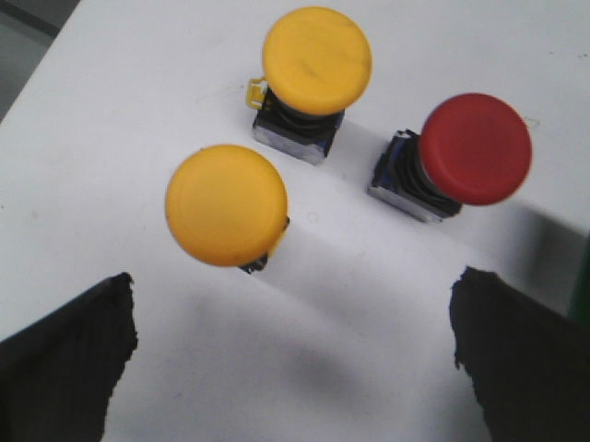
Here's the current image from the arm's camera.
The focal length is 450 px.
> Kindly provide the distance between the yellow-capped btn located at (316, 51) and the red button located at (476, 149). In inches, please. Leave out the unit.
2.5
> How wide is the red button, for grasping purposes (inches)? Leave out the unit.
1.5
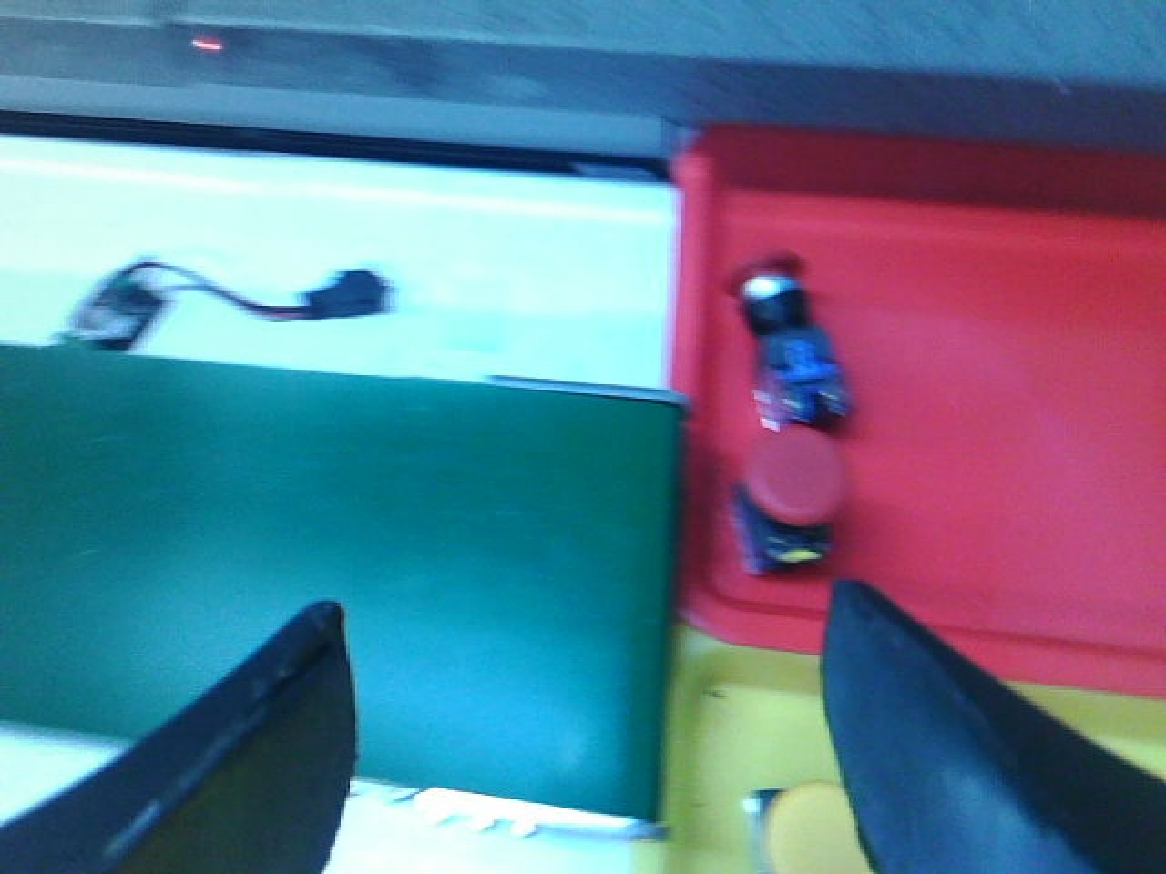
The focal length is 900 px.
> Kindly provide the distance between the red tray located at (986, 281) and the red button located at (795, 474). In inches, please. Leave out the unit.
7.2
